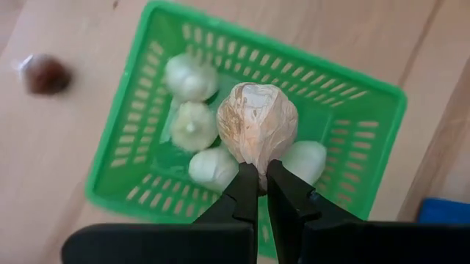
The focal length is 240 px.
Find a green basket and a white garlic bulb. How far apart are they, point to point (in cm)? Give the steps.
Green basket: pixel (351, 105), depth: about 16.2 cm
White garlic bulb: pixel (193, 132), depth: about 15.2 cm
Offset across the image: about 10.7 cm
Depth offset = 16.2 - 15.2 = 1.0 cm
Distance = sqrt(offset across the image^2 + depth offset^2) = sqrt(10.7^2 + 1.0^2) = 10.7 cm
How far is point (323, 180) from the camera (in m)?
0.171
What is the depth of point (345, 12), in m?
0.188
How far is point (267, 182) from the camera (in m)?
0.091
